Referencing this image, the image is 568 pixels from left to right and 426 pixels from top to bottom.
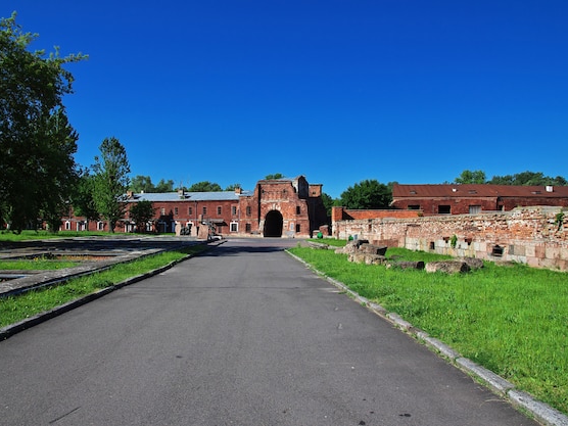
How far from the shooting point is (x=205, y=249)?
30320 mm

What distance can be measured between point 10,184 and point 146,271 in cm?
1585

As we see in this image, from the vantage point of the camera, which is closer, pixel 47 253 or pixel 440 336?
pixel 440 336

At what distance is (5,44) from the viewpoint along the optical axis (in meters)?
24.3

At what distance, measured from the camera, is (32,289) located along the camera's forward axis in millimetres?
9512

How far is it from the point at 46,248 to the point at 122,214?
45621 millimetres

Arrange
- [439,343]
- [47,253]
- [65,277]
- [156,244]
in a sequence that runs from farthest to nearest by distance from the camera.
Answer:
[156,244], [47,253], [65,277], [439,343]

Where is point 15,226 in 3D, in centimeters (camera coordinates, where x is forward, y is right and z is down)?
(2665, -1776, 88)

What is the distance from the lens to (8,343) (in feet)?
19.0

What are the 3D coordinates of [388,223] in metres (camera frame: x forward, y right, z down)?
(30.00, 7.69, 0.75)

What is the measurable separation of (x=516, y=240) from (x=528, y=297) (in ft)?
25.6

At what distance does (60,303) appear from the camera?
8.25 metres

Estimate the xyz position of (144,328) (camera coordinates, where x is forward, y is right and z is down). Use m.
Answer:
(6.77, -2.34, 1.93)

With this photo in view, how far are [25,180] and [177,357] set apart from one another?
80.1 ft

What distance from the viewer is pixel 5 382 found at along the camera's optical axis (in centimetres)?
435

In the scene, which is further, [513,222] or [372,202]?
[372,202]

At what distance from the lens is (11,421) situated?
3476mm

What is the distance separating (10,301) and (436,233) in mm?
19632

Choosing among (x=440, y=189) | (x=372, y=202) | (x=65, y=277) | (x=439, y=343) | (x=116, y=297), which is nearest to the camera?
(x=439, y=343)

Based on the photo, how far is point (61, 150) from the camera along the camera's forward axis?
2782 cm

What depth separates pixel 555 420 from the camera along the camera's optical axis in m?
3.44

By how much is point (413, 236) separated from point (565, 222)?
12.4 metres

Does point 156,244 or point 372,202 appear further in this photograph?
point 372,202
